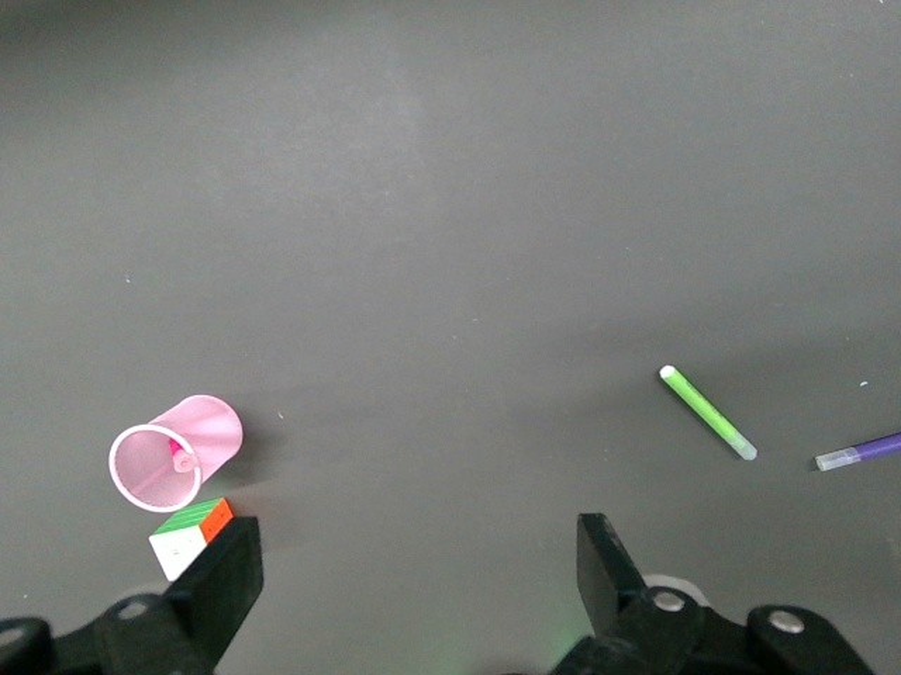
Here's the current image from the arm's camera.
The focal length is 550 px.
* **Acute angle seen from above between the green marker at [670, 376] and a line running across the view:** 43°
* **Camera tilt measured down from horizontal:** 76°
